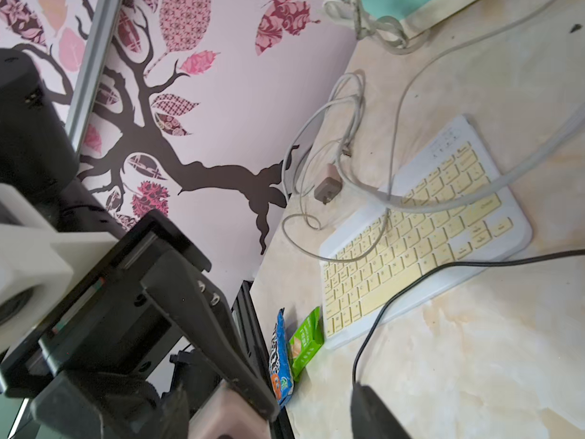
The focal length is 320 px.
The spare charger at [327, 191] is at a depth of 510 millimeters.
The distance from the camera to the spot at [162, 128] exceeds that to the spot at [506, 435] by 429 millimeters.
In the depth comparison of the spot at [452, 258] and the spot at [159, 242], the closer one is the spot at [159, 242].
